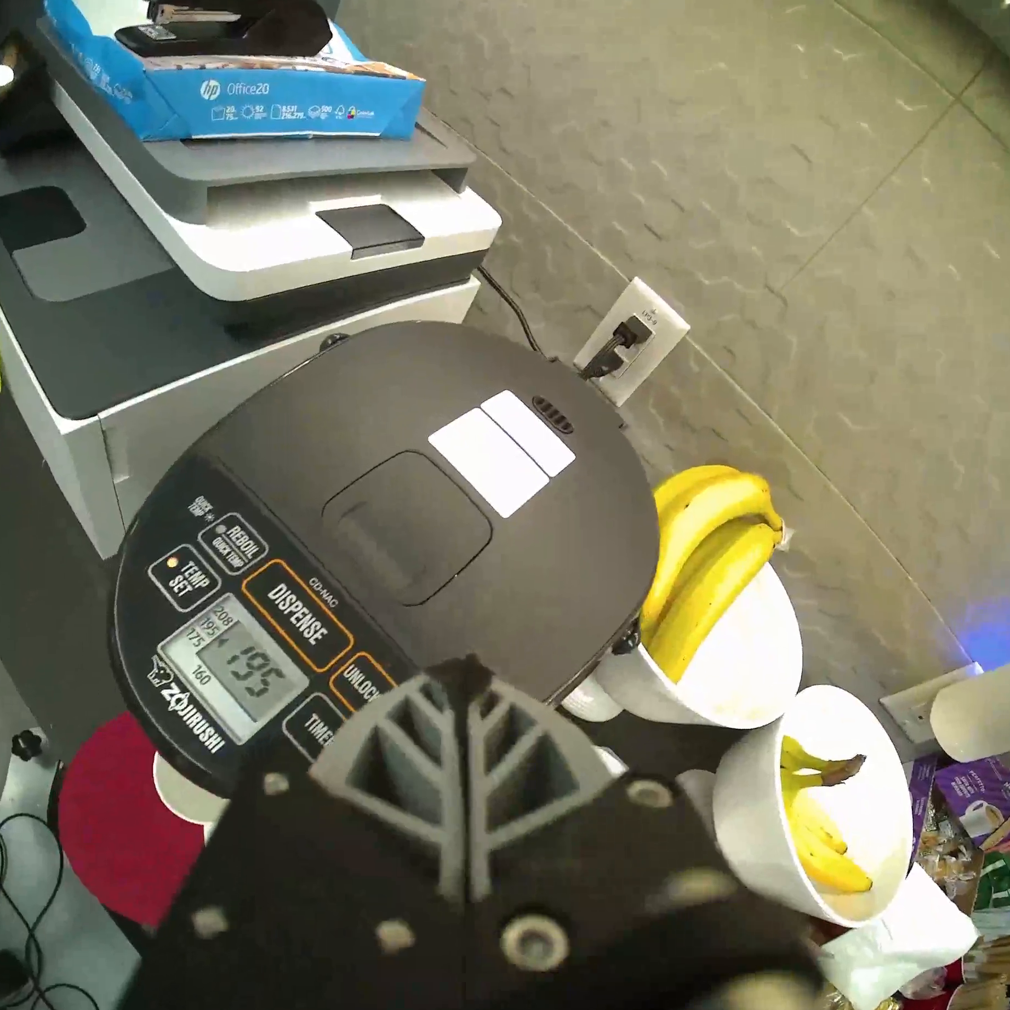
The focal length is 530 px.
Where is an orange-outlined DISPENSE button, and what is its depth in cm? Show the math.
Pixel: (278, 594)
Edge pixels: (257, 570), (338, 660)
Apparent size = sqrt((338 - 257)^2 + (660 - 570)^2) = 121 px
Actual size ≈ 4.4 cm
Depth = focal length * actual size / apparent size = 530 * 4.4 / 121 = 19.3 cm
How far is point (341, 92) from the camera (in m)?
0.334
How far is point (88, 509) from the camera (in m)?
0.367
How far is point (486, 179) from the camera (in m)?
0.553
